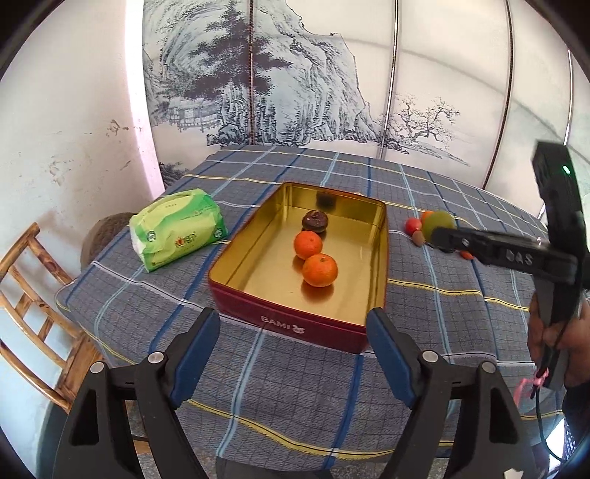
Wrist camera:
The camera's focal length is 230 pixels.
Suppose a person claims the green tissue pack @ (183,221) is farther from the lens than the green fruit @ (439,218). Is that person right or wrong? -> right
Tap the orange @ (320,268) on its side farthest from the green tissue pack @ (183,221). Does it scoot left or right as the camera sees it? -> left
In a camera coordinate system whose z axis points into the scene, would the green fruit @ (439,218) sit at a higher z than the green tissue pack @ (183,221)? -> no
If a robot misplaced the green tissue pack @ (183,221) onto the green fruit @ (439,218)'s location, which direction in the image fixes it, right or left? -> left
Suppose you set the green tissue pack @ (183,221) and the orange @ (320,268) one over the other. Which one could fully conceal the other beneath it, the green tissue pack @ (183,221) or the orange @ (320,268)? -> the green tissue pack
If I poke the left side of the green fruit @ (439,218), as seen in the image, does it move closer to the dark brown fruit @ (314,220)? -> no
